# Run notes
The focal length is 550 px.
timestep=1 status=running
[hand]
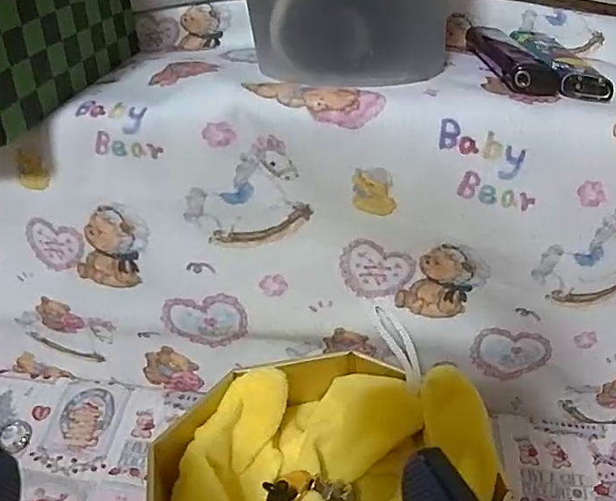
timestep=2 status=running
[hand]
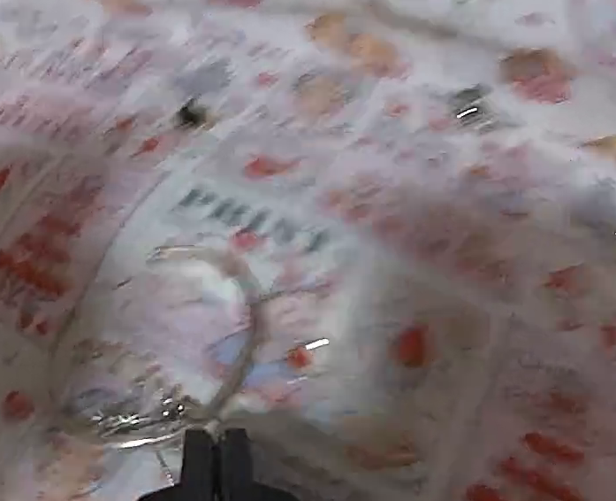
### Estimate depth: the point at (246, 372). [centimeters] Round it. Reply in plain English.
14 centimetres or so.

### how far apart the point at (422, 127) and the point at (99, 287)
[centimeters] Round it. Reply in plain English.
About 13 centimetres apart.

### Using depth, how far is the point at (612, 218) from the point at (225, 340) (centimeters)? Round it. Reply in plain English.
Best guess: 15 centimetres.

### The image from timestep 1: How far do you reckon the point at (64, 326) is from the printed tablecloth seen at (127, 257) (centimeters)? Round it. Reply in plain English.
~6 centimetres

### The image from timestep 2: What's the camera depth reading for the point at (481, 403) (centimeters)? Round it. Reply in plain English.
The depth is 14 centimetres.

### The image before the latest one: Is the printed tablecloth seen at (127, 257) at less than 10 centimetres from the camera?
No

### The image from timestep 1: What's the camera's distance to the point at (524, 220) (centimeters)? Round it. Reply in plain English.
18 centimetres from the camera.

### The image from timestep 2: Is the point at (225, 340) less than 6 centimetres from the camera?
No

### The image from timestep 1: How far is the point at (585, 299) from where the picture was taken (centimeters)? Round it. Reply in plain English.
About 19 centimetres.

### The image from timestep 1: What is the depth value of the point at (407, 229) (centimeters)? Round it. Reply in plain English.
It's 19 centimetres away.

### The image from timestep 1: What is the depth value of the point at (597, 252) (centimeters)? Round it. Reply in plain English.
Looks like 18 centimetres.

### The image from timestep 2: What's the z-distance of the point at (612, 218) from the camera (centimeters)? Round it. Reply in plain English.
Roughly 18 centimetres.

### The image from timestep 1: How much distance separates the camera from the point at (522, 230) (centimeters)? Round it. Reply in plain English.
It's roughly 18 centimetres from the lens.

